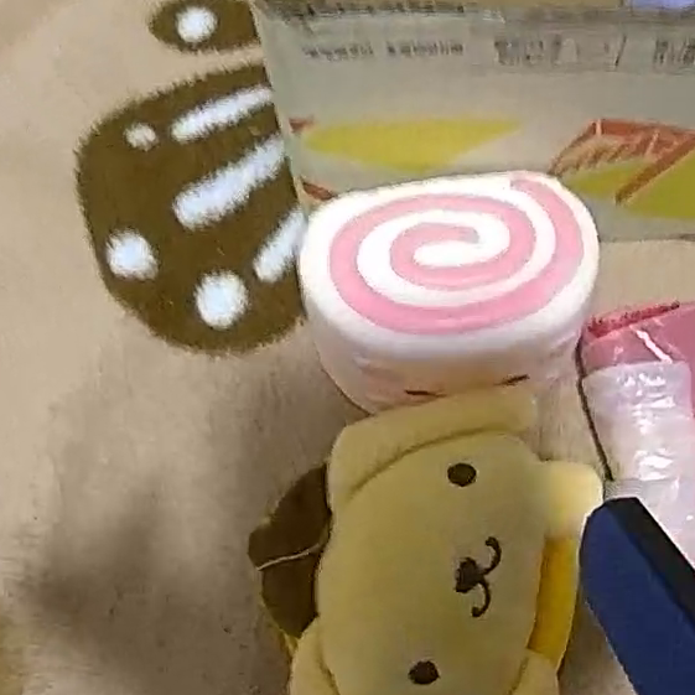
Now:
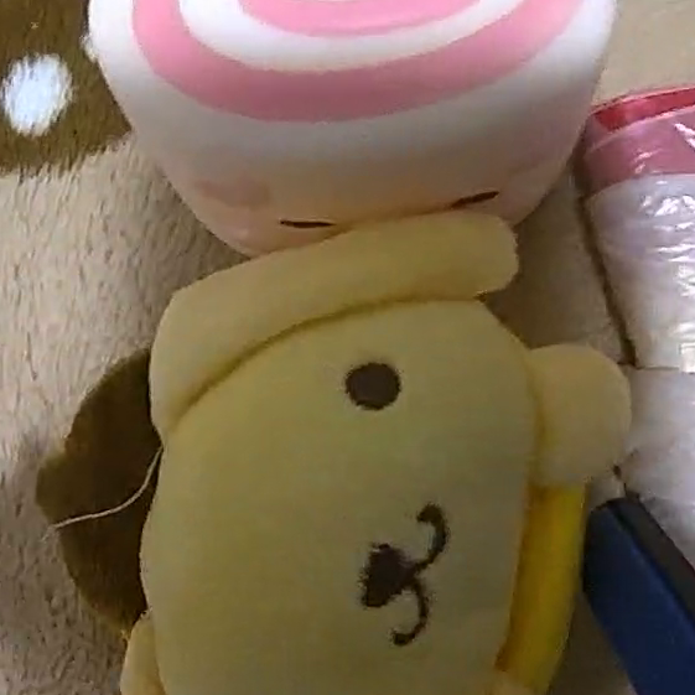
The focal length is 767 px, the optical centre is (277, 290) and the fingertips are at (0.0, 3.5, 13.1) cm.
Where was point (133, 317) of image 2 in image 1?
[293, 450]
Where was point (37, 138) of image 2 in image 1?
[223, 329]
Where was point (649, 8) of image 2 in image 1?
[635, 251]
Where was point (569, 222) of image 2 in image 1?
[572, 393]
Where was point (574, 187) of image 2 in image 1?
[575, 372]
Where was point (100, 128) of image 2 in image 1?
[269, 327]
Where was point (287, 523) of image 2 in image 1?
[412, 547]
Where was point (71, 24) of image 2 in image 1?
[245, 252]
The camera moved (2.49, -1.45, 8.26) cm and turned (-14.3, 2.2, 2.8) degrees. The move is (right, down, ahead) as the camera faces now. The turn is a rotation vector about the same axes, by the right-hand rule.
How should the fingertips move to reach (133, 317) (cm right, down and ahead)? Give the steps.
Same point in image 1: (293, 450)
Lens distortion: small
Corrected for the turn = (293, 450) rotated by (14.3, -2.2, -2.8) degrees = (266, 256)
Shift in x = 266 − 133 = 133 px
Pixels from centre = 266 − 277 = -11 px
Depth = (focal length × move right − pixels from centre × move ahead) ÷ shift = (767 × 2.49 − (-11) × 8.26) ÷ 133 = (1909.83 − (-90.86)) ÷ 133 = 2000.69 ÷ 133 = 15.0 cm
Right of the camera = (x − centre x) × depth ÷ focal length = (133 − 277) × 15.0 ÷ 767 = -2.8 cm
Down from the camera = (y − centre y) × depth ÷ focal length = (317 − 290) × 15.0 ÷ 767 = 0.5 cm
From the fingertips = (right, down, depth) − fingertips = (-2.8, 0.5, 15.0) − (0.0, 3.5, 13.1) = (-2.8, -3.0, 1.9) cm
Between the fingers? no
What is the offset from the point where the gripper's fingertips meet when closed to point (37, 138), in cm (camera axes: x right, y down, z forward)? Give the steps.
Same point in image 1: (223, 329)
Lens distortion: too large to triangulate
Depth by eye ≈ 15.8 cm
Right of the camera ≈ -5.2 cm
Down from the camera ≈ -3.3 cm
From the fingertips = (right, down, depth) − fingertips = (-5.2, -3.3, 15.8) − (0.0, 3.5, 13.1) = (-5.2, -6.8, 2.7) cm
Between the fingers? no
